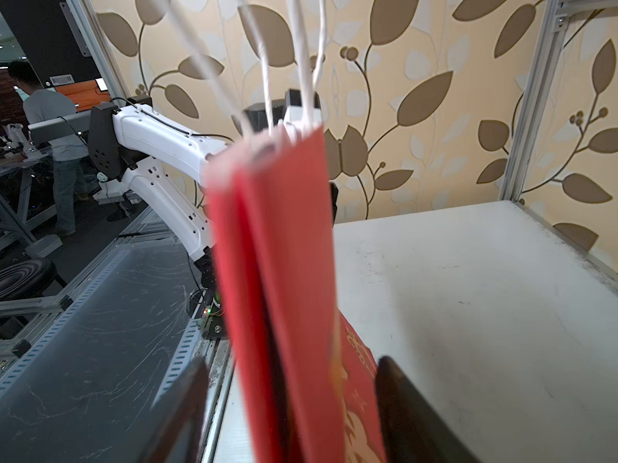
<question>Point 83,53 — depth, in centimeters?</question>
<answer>70.6 cm.</answer>
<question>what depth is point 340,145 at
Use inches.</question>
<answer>28.9 in.</answer>
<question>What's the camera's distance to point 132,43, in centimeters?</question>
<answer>60.9 cm.</answer>
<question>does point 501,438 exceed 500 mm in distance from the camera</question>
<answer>No.</answer>
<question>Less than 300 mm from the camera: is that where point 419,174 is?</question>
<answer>No.</answer>
